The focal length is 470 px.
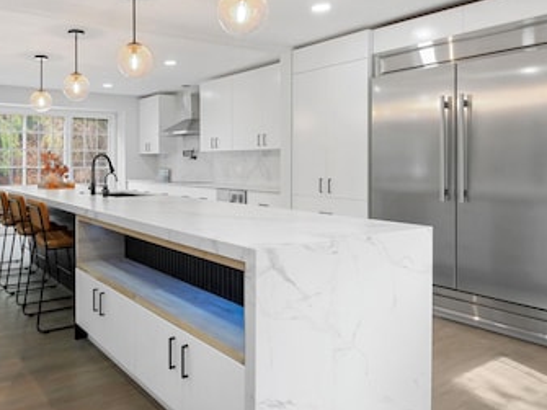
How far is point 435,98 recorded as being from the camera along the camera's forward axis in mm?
3981

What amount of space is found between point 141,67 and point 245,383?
2196 mm

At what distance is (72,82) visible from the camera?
12.8 feet

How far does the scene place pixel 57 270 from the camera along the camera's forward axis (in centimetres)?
416

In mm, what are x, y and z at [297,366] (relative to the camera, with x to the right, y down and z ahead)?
(65, 544, 1701)

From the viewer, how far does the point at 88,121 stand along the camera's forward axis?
25.5 feet

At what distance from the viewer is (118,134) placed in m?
8.15

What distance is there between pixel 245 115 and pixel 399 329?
4.36m

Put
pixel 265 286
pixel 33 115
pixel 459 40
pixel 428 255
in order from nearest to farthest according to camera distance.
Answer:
pixel 265 286
pixel 428 255
pixel 459 40
pixel 33 115

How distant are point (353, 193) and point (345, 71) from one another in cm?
116

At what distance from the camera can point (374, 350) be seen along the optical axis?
1996mm

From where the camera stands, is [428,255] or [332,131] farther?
[332,131]

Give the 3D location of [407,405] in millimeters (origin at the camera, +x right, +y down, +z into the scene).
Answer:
(530, 829, 2203)

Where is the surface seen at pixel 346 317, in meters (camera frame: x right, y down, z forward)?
(0.25, 0.41, 1.86)

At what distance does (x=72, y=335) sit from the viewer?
3.08 meters

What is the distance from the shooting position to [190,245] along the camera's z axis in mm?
1764

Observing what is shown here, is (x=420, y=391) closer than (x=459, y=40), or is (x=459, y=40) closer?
(x=420, y=391)

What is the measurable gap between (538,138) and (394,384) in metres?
2.24

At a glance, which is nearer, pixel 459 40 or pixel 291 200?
pixel 459 40

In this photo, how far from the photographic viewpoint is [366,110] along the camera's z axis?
14.4 feet

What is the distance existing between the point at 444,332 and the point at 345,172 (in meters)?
1.57

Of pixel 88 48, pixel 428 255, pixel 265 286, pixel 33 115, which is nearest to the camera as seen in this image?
pixel 265 286

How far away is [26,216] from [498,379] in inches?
133
